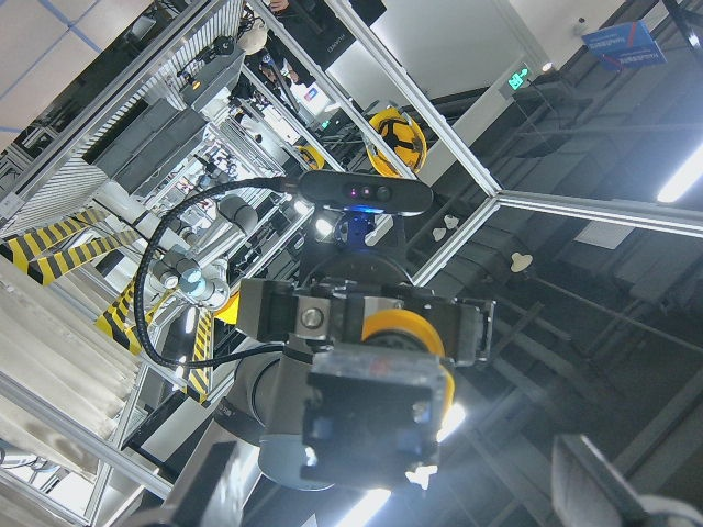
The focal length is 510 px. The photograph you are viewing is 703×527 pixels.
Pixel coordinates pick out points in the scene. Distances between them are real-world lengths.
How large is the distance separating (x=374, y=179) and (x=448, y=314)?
15.2cm

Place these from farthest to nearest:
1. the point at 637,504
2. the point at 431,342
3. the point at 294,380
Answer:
the point at 294,380 → the point at 431,342 → the point at 637,504

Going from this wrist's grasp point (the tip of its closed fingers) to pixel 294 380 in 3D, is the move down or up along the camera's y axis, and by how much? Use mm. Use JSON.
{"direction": "down", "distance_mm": 39}

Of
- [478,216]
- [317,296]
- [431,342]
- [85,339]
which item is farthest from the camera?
[85,339]

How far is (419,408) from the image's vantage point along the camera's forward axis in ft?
0.675

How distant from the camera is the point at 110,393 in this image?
2.760 metres

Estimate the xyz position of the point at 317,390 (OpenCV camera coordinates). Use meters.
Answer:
(-0.015, 0.053, 0.215)

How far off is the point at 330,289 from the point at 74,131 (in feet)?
5.432

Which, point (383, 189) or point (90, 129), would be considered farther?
point (90, 129)

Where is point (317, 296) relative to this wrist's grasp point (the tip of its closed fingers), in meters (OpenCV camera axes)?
(-0.029, -0.044, 0.065)

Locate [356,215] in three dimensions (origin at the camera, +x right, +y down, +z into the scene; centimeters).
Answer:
(0.1, -3.4, 34.3)

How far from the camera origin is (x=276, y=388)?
438mm

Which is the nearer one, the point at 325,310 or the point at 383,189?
the point at 325,310

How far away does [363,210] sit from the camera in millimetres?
341

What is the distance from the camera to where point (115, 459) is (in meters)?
1.213

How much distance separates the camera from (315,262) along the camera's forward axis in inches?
12.83

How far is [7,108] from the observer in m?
0.935

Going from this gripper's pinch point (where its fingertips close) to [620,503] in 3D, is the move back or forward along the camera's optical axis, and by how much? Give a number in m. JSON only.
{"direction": "back", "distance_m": 0.051}

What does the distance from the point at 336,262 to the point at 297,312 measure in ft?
0.349

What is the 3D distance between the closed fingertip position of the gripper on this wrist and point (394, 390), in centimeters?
4.7

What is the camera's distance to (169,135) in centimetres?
184.7

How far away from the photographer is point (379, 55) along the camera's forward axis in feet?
3.958

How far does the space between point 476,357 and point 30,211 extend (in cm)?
199.8

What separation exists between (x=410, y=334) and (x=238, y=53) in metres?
2.197

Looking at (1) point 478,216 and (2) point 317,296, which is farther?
(1) point 478,216

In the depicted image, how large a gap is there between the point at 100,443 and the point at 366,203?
114.4 cm

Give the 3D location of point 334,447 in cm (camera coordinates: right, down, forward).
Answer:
(-0.8, 7.7, 21.6)
